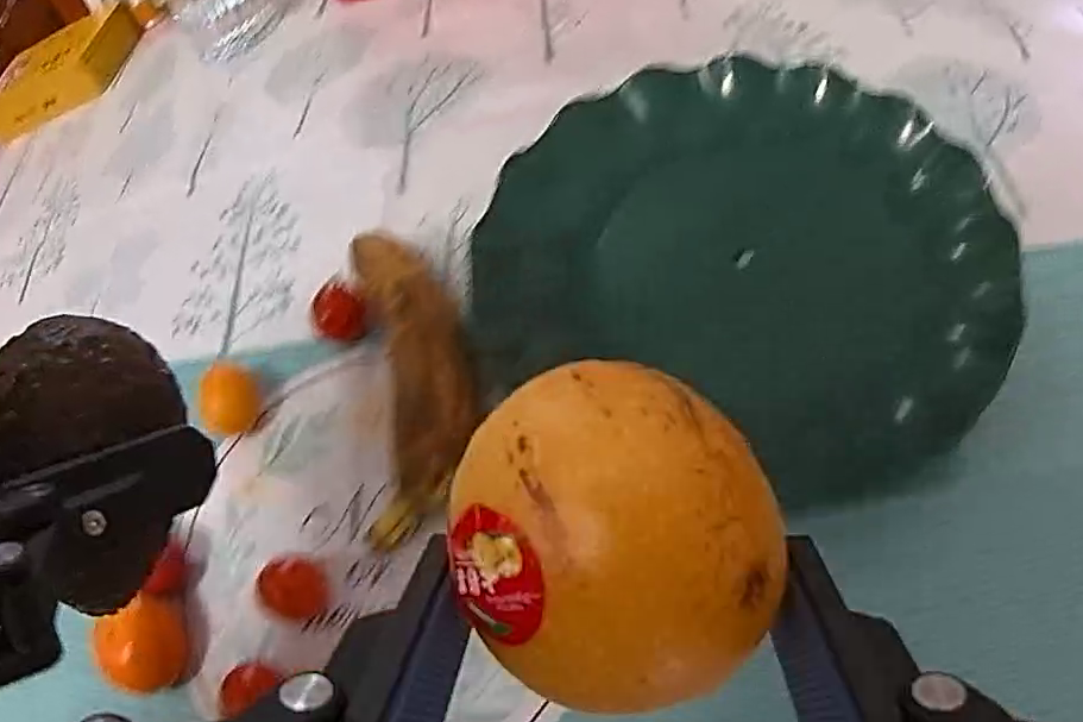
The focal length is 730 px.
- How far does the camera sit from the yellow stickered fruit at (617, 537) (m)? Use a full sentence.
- The distance between the lens and the yellow stickered fruit at (617, 537) is 0.089 m.
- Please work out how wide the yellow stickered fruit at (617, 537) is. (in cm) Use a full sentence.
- The span of the yellow stickered fruit at (617, 537) from edge to edge is 4.7 cm.
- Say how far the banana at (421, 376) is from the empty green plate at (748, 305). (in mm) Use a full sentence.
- Taking depth into account, the banana at (421, 376) and the empty green plate at (748, 305) are 139 mm apart.
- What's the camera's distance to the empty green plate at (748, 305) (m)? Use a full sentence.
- Measured from the camera, the empty green plate at (748, 305) is 0.305 m away.
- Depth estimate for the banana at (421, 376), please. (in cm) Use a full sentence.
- From the lens, the banana at (421, 376) is about 28.1 cm away.
